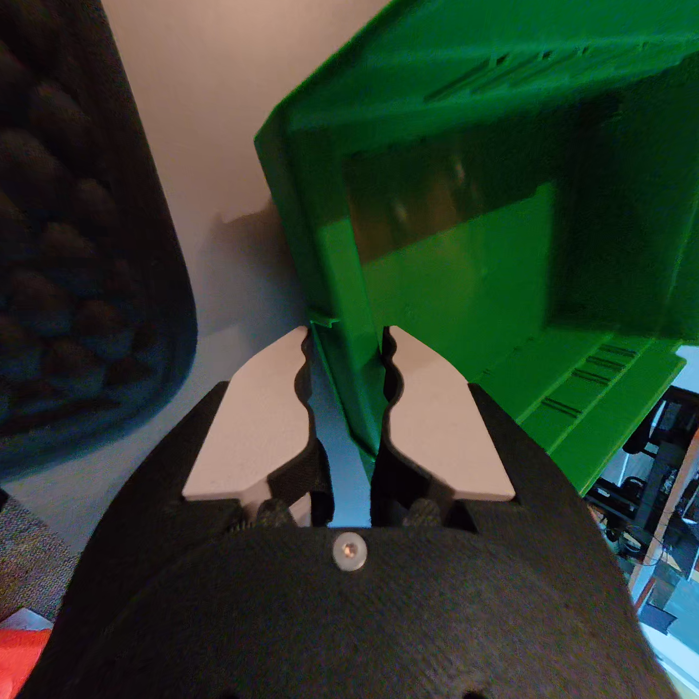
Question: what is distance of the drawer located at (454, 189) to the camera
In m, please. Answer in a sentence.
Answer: That's 0.179 m.

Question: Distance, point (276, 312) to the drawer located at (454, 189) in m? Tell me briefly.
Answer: About 0.132 m apart.

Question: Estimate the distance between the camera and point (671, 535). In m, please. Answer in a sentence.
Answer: The depth is 1.783 m.

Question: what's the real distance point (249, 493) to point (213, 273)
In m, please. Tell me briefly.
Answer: Just about 0.096 m.

